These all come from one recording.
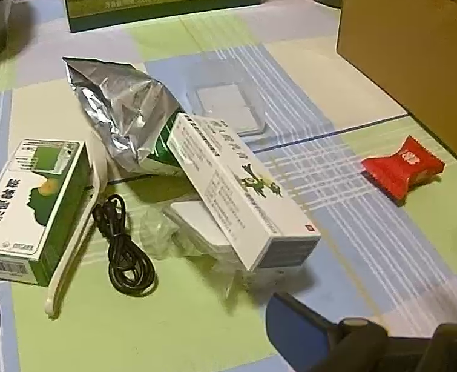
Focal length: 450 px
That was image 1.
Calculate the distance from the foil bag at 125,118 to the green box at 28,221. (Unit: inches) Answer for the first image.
4.7 inches
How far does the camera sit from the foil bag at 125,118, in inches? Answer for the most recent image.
13.6 inches
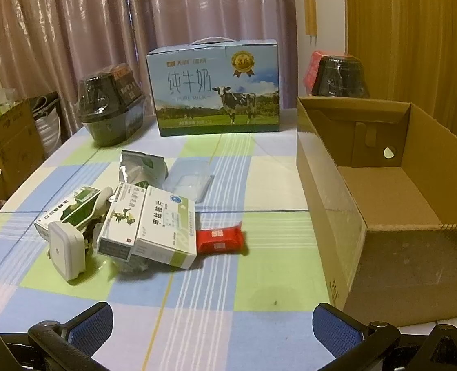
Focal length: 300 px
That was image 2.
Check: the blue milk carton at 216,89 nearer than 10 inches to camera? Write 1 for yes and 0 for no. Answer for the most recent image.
0
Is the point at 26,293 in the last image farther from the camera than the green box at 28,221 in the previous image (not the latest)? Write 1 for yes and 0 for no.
1
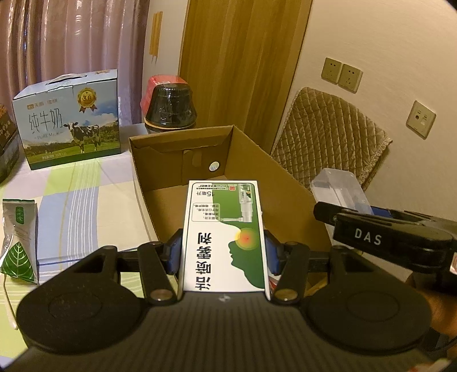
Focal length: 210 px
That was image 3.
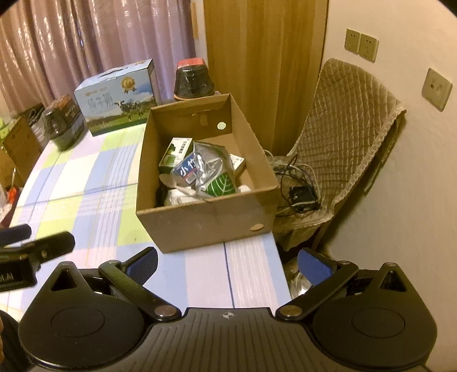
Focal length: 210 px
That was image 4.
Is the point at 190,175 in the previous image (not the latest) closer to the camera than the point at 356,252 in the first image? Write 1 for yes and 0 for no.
0
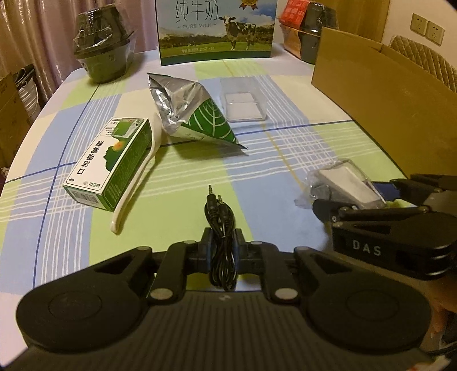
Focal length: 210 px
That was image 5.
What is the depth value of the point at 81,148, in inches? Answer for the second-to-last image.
24.6 inches
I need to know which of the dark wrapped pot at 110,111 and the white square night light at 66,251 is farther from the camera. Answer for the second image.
the dark wrapped pot
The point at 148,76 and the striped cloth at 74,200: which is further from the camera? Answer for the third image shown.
the point at 148,76
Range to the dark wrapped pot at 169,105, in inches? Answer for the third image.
17.5 inches
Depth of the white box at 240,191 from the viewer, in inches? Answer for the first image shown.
9.8 inches
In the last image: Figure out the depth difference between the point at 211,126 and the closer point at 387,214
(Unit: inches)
4.8 inches
